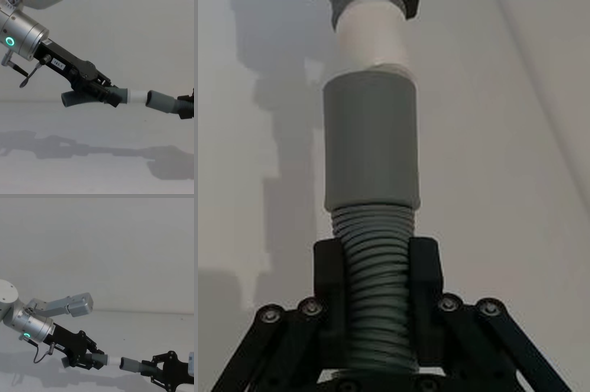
> Report the point-to-point distance between the cuff at column 369, row 140 and the spot at pixel column 439, row 204. A rough figure will do.
22 centimetres
> Camera-to-spot at pixel column 244, row 298 range? A rough figure will do.
25 centimetres
> Looking at this photo, would you say the cuff at column 369, row 140 is nearer to the camera than the spot at pixel column 256, row 278? (Y/N)
Y
> Could you estimate how much farther the spot at pixel column 547, row 6 is from the camera than the spot at pixel column 439, row 204? A rough figure will do.
22 centimetres
> what is distance of the spot at pixel column 501, row 171 to the camera
A rough figure will do.
46 centimetres
> Give me the depth of the spot at pixel column 482, row 368. A rough figure will do.
14 centimetres
